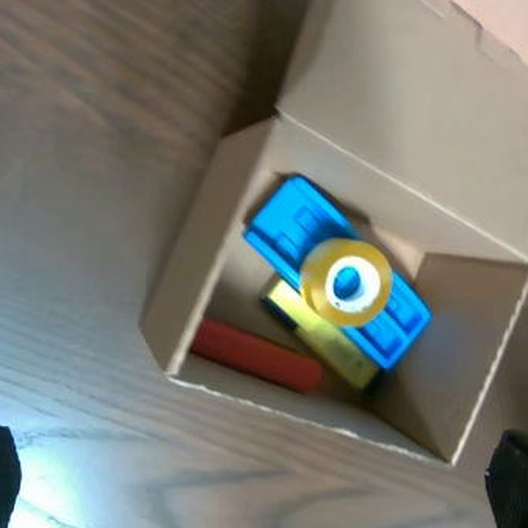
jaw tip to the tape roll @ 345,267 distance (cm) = 23.7
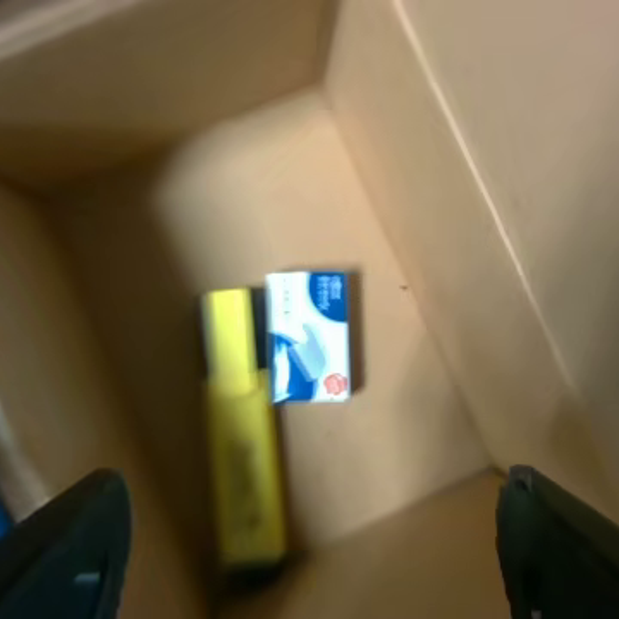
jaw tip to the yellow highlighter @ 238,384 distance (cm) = 13.1
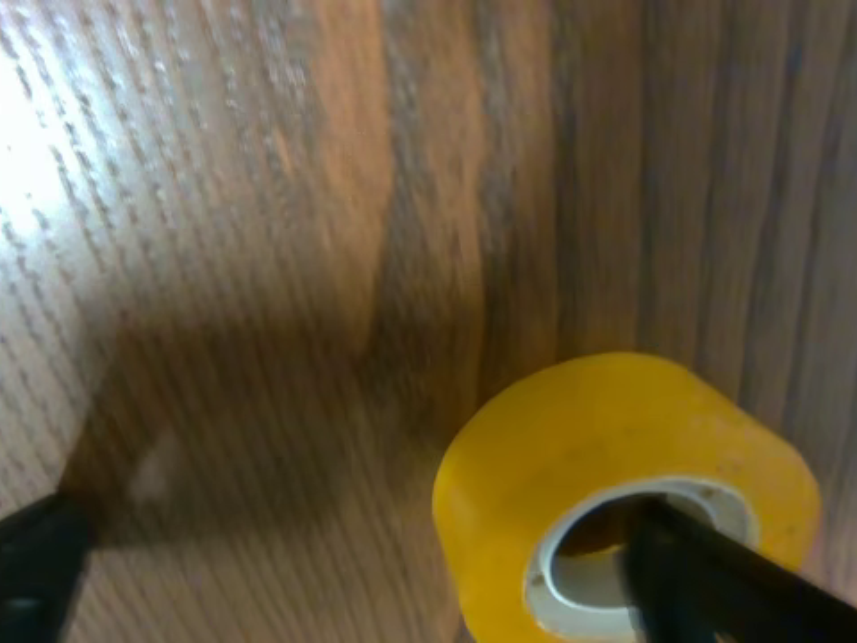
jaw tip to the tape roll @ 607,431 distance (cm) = 4.4
